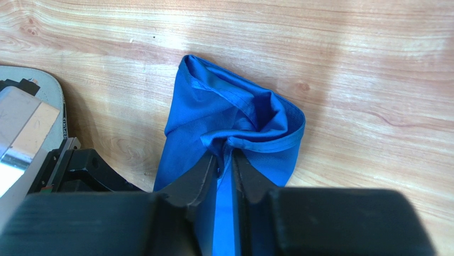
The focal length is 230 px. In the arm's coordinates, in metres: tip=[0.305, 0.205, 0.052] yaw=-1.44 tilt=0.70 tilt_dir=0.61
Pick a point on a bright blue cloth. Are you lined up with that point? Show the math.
Bright blue cloth: at (229, 115)
Going straight down, the gripper lands at: (223, 153)
Error right in the picture ≈ -0.004 m
Error up in the picture ≈ 0.021 m
Picture right, in the arm's axes = (cos(yaw), sin(yaw)) = (cos(-1.44), sin(-1.44)) = (0.130, -0.991)
Picture up, in the arm's axes = (-sin(yaw), cos(yaw)) = (0.991, 0.130)
Move = error right × picture right + error up × picture up = -0.004 × (0.130, -0.991) + 0.021 × (0.991, 0.130) = (0.020, 0.007) m
New position = tip + move = (0.305, 0.205) + (0.020, 0.007) = (0.325, 0.212) m
Length of the move = √(0.020² + 0.007²) = 0.021 m
Lined up (within 0.02 m)? 0.021 ≥ 0.02, so no
